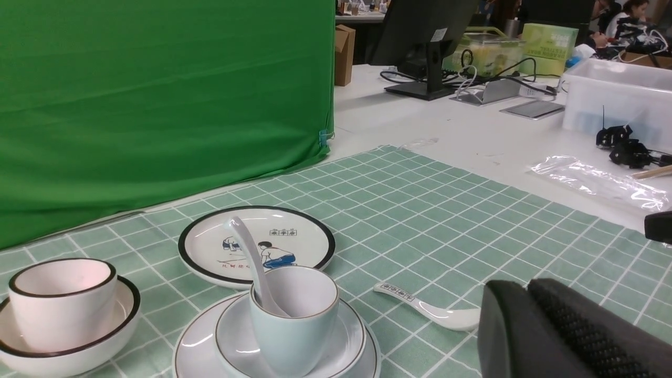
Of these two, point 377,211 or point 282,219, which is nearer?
point 282,219

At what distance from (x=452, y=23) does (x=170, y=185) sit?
1.290m

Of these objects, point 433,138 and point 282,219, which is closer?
point 282,219

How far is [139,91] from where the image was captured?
0.636m

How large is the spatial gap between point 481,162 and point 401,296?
1.840 feet

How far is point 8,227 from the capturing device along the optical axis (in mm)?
568

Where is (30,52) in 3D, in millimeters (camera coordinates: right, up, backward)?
(-344, 160, -532)

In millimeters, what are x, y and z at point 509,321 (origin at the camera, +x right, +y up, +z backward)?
(35, -26, -96)

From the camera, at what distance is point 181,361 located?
15.94 inches

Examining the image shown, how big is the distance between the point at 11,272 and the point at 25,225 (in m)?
0.077

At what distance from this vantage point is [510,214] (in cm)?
78.7

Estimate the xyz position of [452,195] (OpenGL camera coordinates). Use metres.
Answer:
(0.203, -0.001, -0.838)

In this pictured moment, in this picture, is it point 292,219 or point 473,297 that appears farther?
point 292,219

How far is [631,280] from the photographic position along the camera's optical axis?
62.9 centimetres

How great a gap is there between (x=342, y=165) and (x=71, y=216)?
0.474m

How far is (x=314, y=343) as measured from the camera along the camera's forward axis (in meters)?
0.383

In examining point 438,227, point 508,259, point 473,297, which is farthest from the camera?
point 438,227

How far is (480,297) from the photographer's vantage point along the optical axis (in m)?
0.564

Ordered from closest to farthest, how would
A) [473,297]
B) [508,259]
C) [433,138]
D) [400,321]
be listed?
[400,321]
[473,297]
[508,259]
[433,138]

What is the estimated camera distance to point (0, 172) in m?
0.547

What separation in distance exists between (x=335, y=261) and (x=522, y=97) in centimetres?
133.0

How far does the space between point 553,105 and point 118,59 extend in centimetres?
144.7

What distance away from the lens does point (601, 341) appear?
0.088 meters
